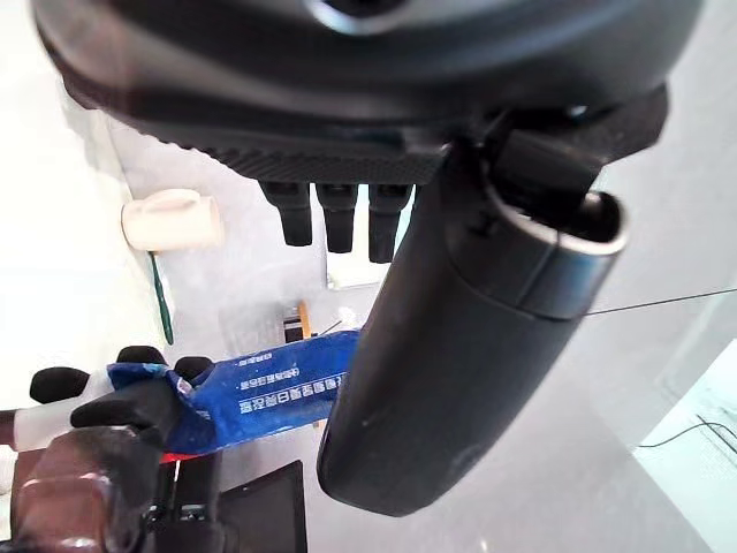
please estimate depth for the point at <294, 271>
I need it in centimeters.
68.9 centimeters.

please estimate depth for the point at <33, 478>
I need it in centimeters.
9.7 centimeters.

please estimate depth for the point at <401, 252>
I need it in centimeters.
6.7 centimeters.

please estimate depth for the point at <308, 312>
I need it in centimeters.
74.7 centimeters.

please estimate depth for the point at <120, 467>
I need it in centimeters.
10.4 centimeters.

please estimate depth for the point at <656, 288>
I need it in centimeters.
100.0 centimeters.

